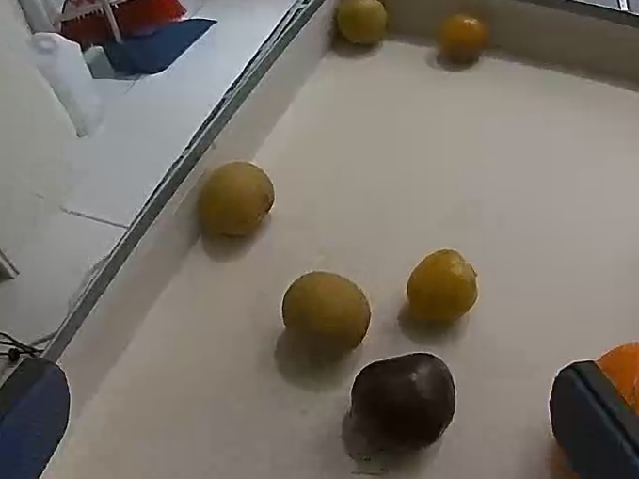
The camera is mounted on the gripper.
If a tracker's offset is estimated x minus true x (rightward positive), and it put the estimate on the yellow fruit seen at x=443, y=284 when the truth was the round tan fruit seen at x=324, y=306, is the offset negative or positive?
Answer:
Positive.
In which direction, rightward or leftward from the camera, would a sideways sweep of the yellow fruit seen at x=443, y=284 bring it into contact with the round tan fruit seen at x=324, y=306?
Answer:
Leftward.
